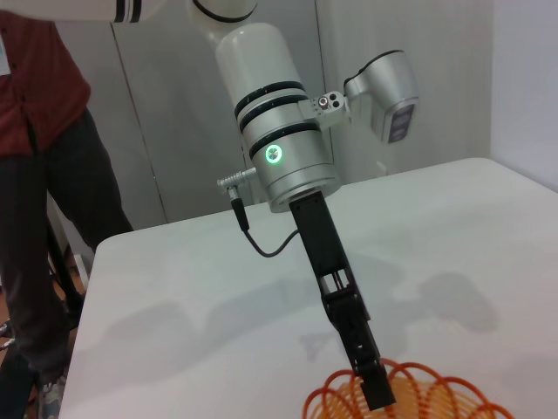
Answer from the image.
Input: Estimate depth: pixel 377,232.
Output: ~25.7 inches
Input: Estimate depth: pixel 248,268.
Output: ~24.0 inches
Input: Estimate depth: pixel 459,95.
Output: ~40.4 inches
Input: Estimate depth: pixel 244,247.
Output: ~25.9 inches
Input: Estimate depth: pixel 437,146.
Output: ~45.5 inches
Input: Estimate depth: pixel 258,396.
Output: ~16.8 inches
